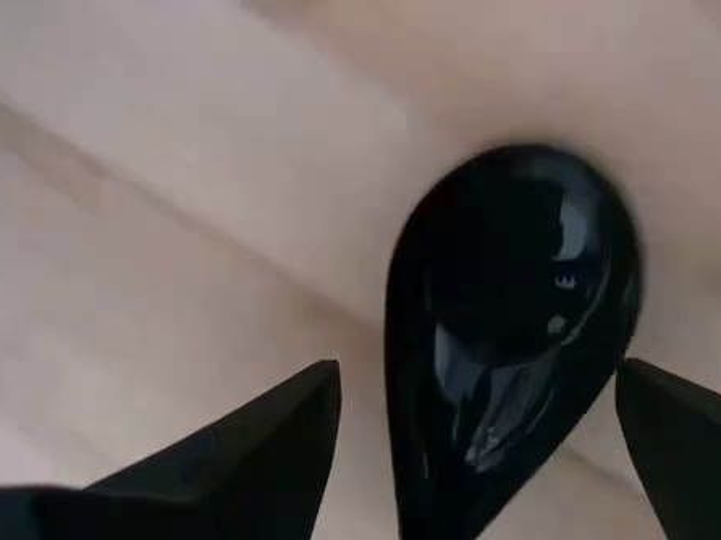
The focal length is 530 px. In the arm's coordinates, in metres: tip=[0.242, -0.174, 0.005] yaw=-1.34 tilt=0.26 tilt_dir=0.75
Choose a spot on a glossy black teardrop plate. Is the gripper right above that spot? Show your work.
Glossy black teardrop plate: pixel (505, 307)
Going straight down, the gripper lands at: (484, 381)
Error right in the image ~ 0.004 m
Error up in the image ~ 0.017 m
Image right, in the arm's axes = (cos(yaw), sin(yaw)) = (cos(-1.34), sin(-1.34)) = (0.229, -0.973)
Image up, in the arm's axes = (-sin(yaw), cos(yaw)) = (0.973, 0.229)
Move = error right * image right + error up * image up = 0.004 * (0.229, -0.973) + 0.017 * (0.973, 0.229) = (0.017, 0.000) m
Target = tip + move = (0.242, -0.174) + (0.017, 0.000) = (0.259, -0.174) m
Length of the move = sqrt(0.017**2 + 0.000**2) = 0.017 m
Lined up (within 0.02 m)? 0.017 < 0.02, so yes
